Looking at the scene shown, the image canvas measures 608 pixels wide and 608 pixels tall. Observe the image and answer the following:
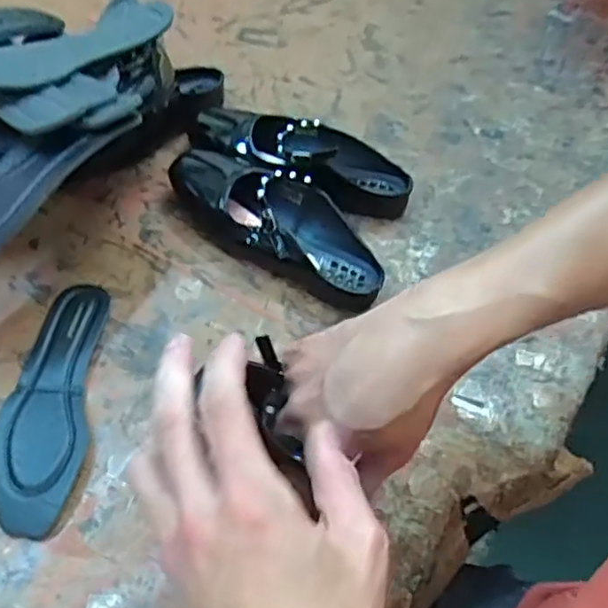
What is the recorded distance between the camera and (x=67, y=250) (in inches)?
23.90

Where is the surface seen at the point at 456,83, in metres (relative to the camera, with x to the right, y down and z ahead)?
(0.170, -0.250, 0.794)

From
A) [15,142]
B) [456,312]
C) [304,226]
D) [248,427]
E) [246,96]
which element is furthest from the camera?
[246,96]

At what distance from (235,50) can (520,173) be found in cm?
36.8

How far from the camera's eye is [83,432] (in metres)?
0.491

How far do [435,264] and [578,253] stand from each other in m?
0.249

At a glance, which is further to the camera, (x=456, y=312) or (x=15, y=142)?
(x=15, y=142)

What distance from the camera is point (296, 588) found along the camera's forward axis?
227 millimetres

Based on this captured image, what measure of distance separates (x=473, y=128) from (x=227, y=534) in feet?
2.048

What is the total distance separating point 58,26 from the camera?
630 millimetres

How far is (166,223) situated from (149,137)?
0.112m

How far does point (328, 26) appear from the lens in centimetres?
84.8

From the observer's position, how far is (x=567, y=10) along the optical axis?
3.026 ft

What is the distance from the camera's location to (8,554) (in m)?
0.431

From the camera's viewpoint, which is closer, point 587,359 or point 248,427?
point 248,427

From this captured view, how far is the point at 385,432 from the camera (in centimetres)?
36.1

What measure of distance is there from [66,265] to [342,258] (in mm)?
260

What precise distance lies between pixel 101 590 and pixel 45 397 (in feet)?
0.530

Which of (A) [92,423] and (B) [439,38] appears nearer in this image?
(A) [92,423]

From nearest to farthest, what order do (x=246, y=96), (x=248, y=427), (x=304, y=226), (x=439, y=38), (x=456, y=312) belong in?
(x=248, y=427) < (x=456, y=312) < (x=304, y=226) < (x=246, y=96) < (x=439, y=38)

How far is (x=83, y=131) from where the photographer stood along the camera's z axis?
521mm

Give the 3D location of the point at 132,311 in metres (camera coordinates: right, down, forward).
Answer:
(-0.155, 0.008, 0.565)

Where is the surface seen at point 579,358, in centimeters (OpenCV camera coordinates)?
(23.1, 5.0, 57.5)
